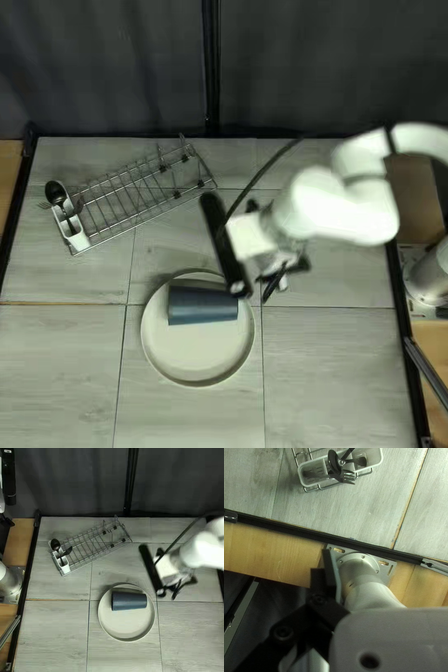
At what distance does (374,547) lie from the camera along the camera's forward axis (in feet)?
1.911

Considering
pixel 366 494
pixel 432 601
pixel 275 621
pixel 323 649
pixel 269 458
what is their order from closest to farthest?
pixel 323 649 → pixel 269 458 → pixel 366 494 → pixel 432 601 → pixel 275 621

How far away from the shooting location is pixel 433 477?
0.547m

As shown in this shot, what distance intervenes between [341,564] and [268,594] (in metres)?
0.446

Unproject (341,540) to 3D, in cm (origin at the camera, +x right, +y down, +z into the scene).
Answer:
(1.1, -4.8, 55.9)

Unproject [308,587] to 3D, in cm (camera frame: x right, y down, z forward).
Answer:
(-7.5, 7.4, 60.5)

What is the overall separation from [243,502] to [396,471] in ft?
1.192

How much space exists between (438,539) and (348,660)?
0.591 meters

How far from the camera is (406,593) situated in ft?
2.099

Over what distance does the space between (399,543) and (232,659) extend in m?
0.519

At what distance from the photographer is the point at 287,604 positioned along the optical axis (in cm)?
88.7

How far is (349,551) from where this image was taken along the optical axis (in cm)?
57.8

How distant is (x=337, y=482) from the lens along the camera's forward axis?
503mm

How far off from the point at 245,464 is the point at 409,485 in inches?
15.00

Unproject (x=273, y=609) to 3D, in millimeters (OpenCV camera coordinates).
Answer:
(-236, 191, 831)

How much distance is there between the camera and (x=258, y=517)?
0.527m

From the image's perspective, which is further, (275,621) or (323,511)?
(275,621)

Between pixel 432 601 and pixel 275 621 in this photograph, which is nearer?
pixel 432 601

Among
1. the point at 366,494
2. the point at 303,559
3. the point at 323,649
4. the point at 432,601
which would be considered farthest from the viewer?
the point at 432,601

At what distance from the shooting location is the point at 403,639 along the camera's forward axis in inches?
2.91

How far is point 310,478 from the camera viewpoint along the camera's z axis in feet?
1.472

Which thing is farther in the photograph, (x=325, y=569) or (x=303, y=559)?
(x=303, y=559)

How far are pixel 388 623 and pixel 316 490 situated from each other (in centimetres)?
48.7
